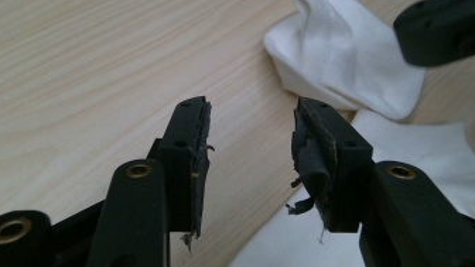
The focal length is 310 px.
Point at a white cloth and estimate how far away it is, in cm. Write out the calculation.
Position in the image: (331, 45)
Endpoints: (286, 18), (408, 112)
Span in the image = √((408 - 286)² + (112 - 18)²) = 154 px
Actual span ≈ 9.4 cm
Distance = focal length × actual span / span in the image = 310 × 9.4 / 154 = 18.9 cm
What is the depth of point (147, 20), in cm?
20.5
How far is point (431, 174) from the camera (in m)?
0.16
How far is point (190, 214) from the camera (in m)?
0.07
